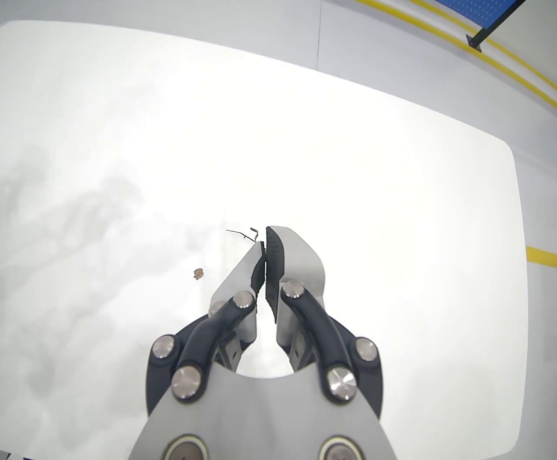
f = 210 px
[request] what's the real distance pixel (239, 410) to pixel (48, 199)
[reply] Straight line: 13.1 in.
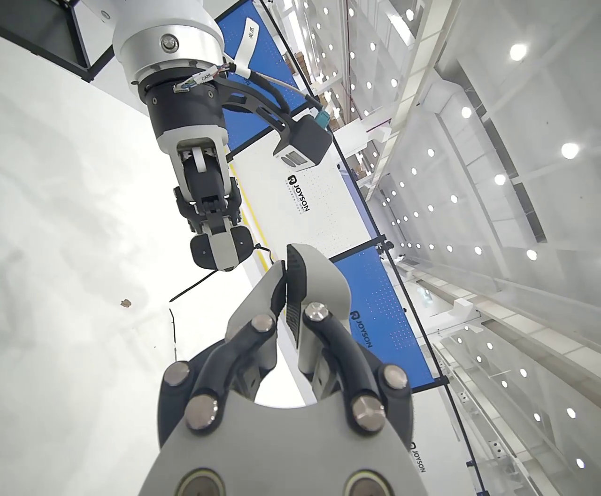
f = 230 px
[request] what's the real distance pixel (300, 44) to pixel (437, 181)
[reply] Straight line: 193.9 in.
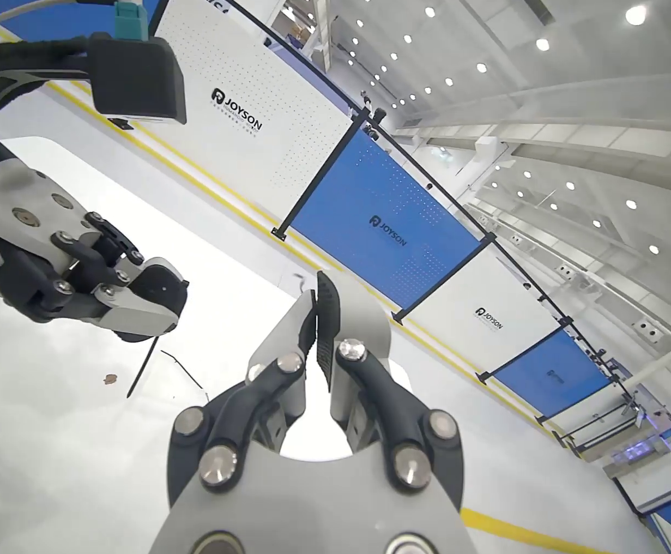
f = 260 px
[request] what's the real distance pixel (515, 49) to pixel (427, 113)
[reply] Straight line: 100.3 in.
